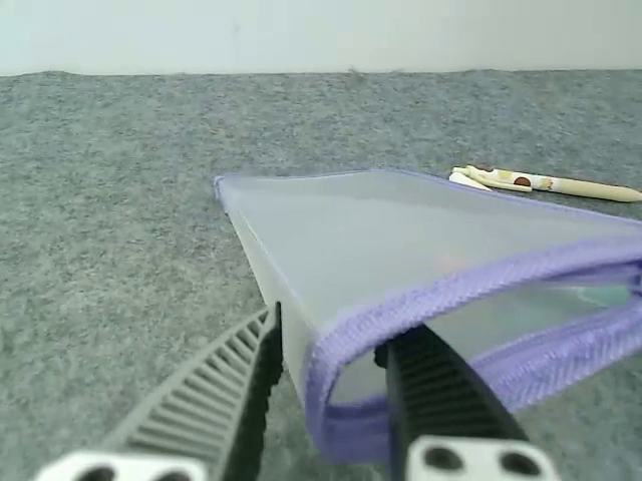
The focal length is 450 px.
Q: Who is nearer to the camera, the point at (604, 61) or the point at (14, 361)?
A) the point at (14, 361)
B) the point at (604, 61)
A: A) the point at (14, 361)
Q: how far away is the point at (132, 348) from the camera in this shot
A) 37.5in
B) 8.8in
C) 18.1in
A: B) 8.8in
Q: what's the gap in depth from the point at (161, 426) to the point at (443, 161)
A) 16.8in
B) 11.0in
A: B) 11.0in
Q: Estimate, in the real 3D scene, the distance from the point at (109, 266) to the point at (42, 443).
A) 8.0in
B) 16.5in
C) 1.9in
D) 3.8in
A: D) 3.8in
